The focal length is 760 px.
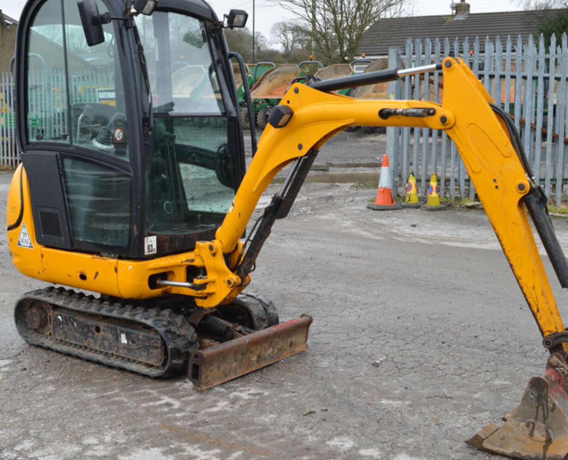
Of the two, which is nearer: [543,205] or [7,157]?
[543,205]

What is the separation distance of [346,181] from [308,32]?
19.9 metres

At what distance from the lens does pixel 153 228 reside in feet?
16.5

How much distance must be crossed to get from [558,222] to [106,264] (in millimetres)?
7467

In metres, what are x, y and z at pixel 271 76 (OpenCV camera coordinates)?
(-0.43, -5.27, 26.10)

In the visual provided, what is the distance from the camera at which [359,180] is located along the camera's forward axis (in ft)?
49.9

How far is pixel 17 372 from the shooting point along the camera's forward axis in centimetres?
527

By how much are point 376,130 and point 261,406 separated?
20613 mm

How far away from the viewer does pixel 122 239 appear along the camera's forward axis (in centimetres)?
504

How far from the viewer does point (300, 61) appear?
135 ft

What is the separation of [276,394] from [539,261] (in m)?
1.82

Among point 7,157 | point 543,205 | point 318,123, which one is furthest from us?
point 7,157

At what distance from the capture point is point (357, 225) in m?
10.7

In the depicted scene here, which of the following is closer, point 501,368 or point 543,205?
point 543,205

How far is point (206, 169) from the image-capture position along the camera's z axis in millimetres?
5322

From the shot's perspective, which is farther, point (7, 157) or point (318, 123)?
point (7, 157)

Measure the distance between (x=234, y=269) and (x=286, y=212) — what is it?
1.72ft

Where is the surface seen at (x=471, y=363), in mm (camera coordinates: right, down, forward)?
(1291, 914, 5229)

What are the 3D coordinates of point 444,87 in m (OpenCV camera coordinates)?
(0.85, -0.75, 3.99)

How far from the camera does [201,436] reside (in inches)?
164

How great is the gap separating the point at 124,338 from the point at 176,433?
1087 mm

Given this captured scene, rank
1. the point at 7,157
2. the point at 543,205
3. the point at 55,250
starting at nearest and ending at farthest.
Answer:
the point at 543,205, the point at 55,250, the point at 7,157

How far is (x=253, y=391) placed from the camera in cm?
480
